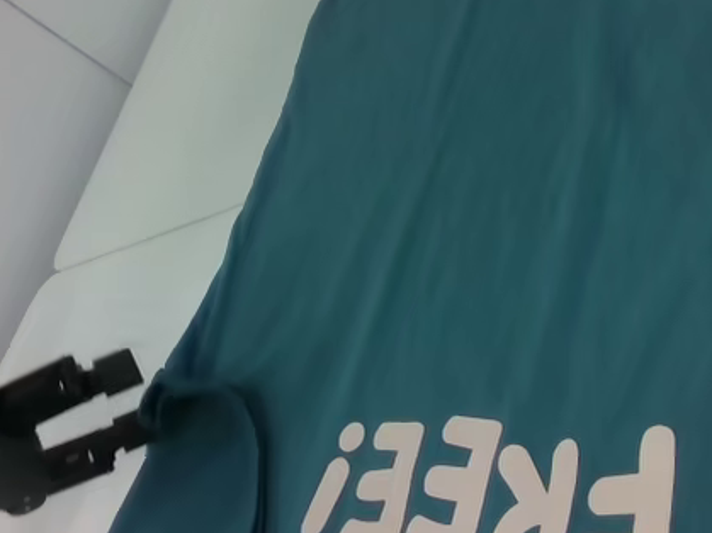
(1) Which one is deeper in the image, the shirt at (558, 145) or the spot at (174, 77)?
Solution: The spot at (174, 77)
